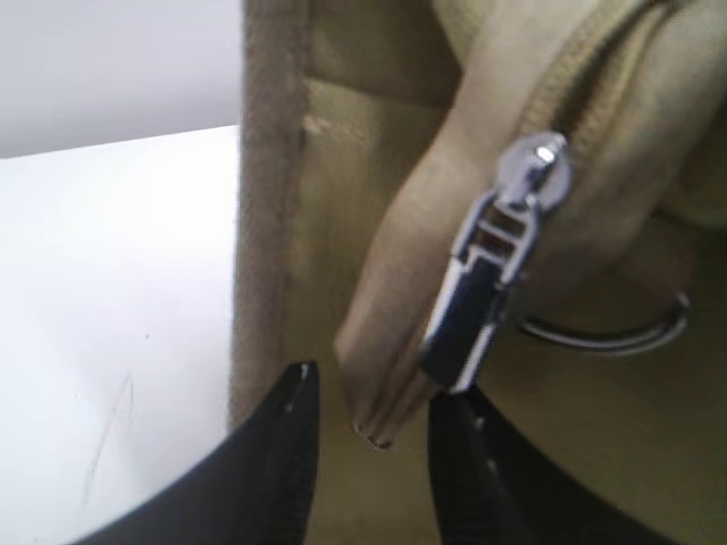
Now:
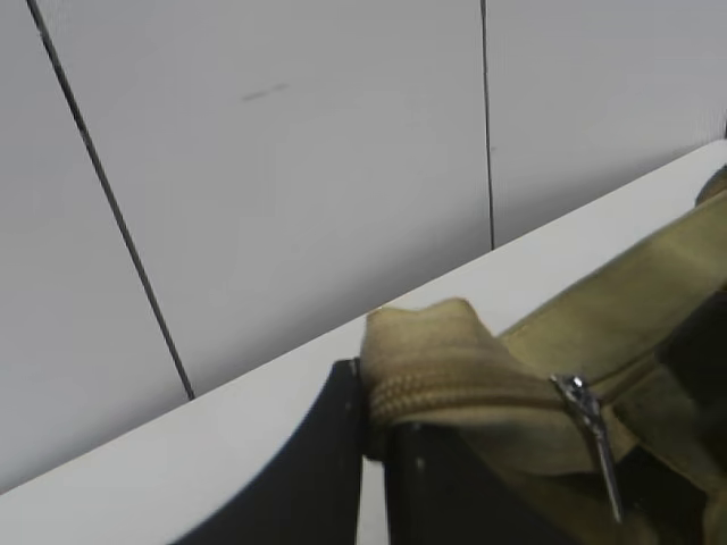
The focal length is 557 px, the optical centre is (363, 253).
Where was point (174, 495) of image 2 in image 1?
out of view
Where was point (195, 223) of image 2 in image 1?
out of view
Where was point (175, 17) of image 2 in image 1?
out of view
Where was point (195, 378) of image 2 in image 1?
out of view
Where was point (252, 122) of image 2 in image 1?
out of view
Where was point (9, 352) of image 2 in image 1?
out of view
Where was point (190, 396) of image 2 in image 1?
out of view
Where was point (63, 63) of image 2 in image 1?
out of view
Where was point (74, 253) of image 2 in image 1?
out of view
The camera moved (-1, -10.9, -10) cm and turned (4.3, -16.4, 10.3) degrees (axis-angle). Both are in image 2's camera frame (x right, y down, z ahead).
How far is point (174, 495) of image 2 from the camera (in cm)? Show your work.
Same point in image 1: out of view, so can't triangulate
Depth by eye ≈ 39.3 cm
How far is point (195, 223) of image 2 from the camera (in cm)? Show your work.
Same point in image 1: out of view, so can't triangulate
Depth by eye ≈ 44.6 cm
